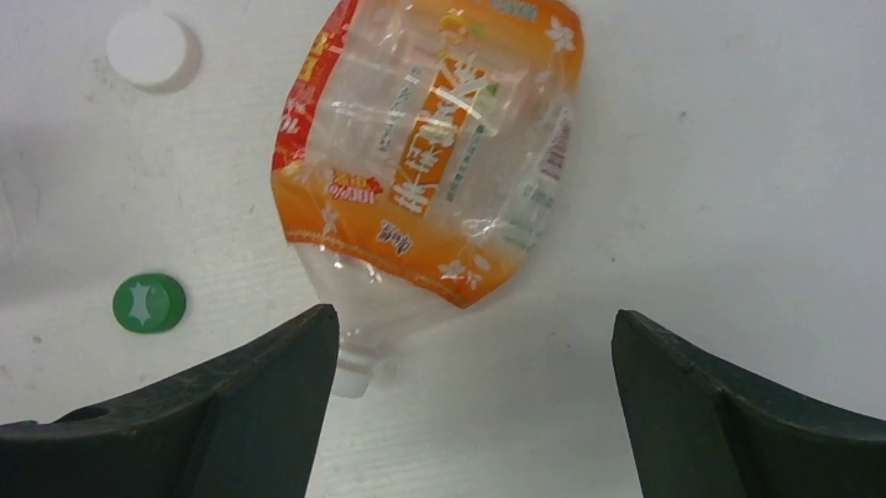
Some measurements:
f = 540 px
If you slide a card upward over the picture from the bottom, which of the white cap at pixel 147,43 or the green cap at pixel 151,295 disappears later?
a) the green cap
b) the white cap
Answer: b
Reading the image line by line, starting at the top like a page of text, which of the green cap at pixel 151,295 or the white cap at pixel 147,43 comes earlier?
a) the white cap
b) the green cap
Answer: a
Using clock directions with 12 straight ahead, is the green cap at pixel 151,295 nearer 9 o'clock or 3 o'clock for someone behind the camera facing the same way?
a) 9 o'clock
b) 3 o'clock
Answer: a
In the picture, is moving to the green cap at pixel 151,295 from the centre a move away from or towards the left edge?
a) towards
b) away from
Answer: a
